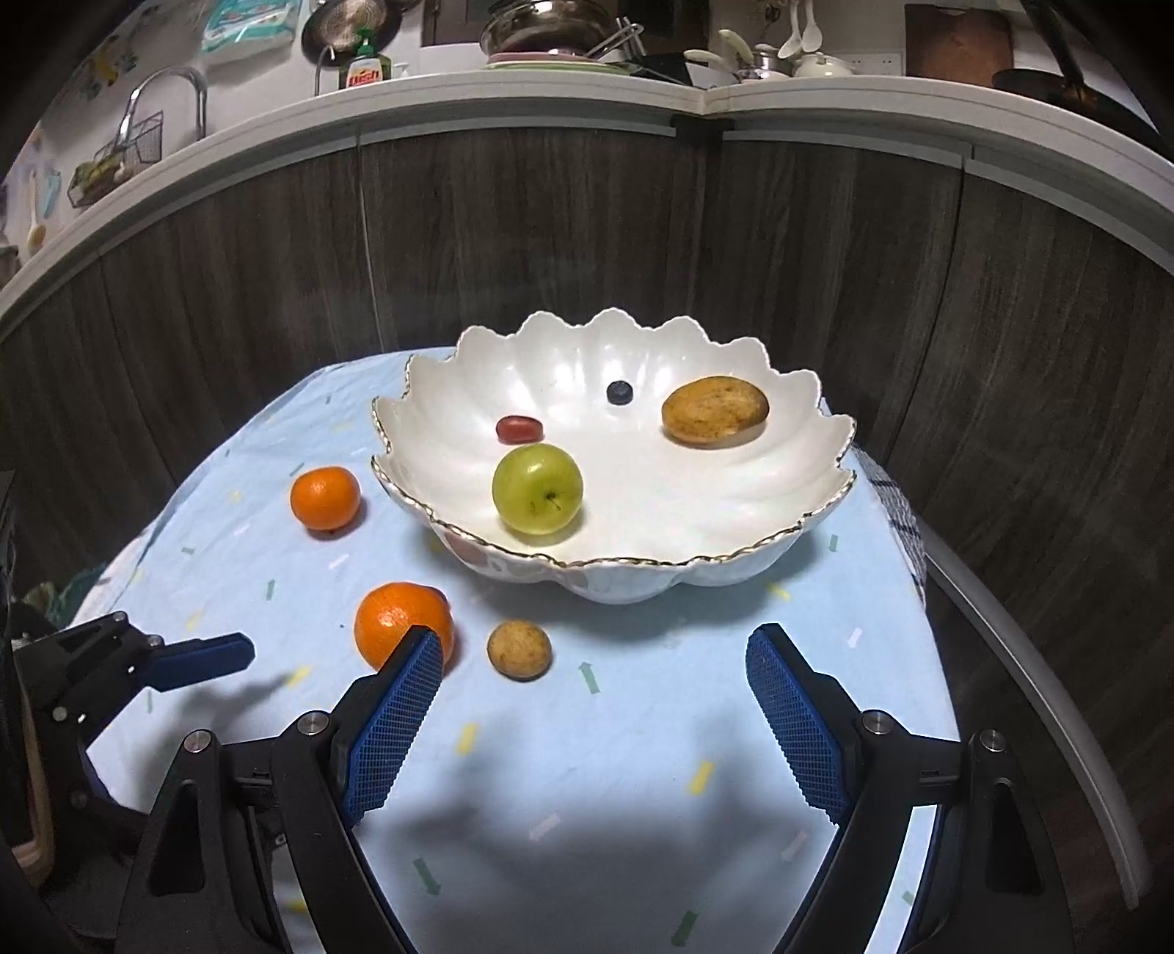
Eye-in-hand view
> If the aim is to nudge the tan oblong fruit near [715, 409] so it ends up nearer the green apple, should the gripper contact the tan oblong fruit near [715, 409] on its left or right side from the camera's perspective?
Right
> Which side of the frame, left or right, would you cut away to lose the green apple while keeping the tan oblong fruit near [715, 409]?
Left
